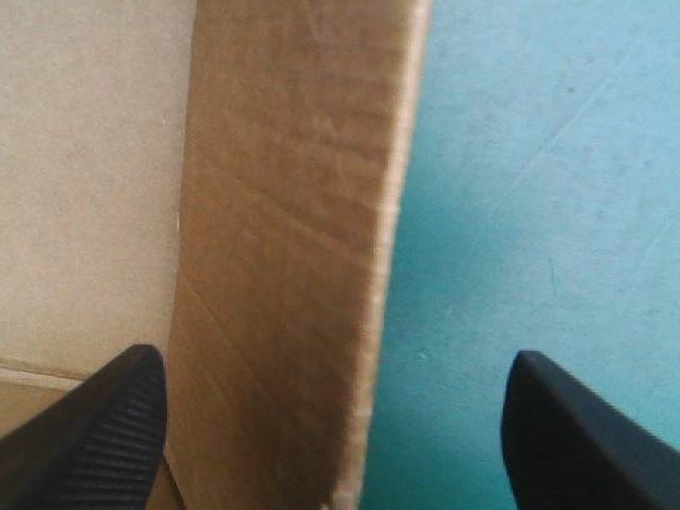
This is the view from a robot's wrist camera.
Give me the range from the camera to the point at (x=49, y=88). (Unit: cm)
18.4 centimetres
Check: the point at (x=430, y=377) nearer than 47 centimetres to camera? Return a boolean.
true
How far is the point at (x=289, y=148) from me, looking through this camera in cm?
10.9 centimetres
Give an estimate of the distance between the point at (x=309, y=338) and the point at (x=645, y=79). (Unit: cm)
13.7 centimetres
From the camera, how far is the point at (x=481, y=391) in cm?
20.2 centimetres
